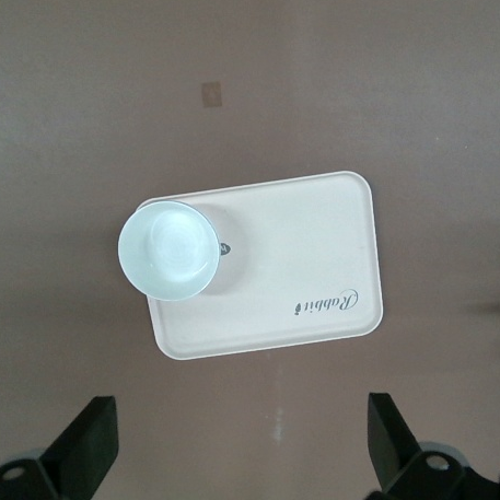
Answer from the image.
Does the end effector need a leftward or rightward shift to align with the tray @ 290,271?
Right.
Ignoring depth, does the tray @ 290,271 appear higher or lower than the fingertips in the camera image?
Higher.
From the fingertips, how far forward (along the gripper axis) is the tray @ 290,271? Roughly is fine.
40 centimeters.
